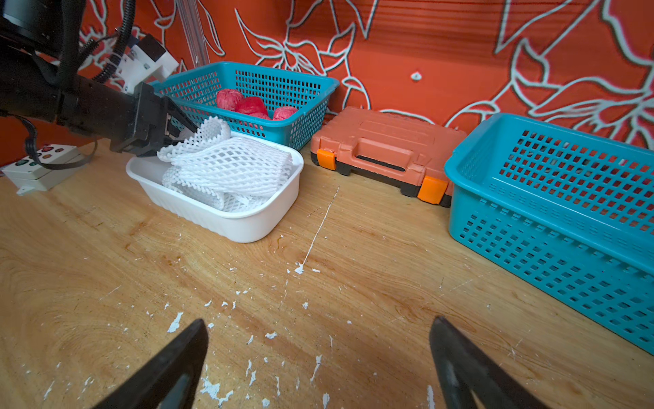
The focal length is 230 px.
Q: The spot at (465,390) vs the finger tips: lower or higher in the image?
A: Lower
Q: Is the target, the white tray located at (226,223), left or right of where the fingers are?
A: left
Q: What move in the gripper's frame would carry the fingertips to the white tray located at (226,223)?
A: 11.8 cm left / 6.4 cm down / 17.8 cm forward
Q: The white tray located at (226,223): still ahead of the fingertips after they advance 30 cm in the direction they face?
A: No
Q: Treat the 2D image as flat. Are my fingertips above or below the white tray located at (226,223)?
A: Below
